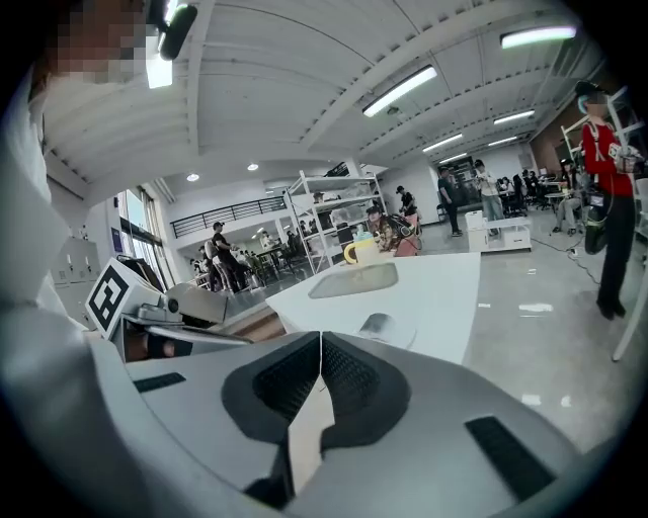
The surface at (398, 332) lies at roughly 266 mm from the camera.
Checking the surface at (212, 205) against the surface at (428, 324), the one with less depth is the surface at (428, 324).
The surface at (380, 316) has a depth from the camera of 315 mm.
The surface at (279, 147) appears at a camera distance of 2495 mm.
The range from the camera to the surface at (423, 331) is 251 mm.
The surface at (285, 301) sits 656 mm from the camera.
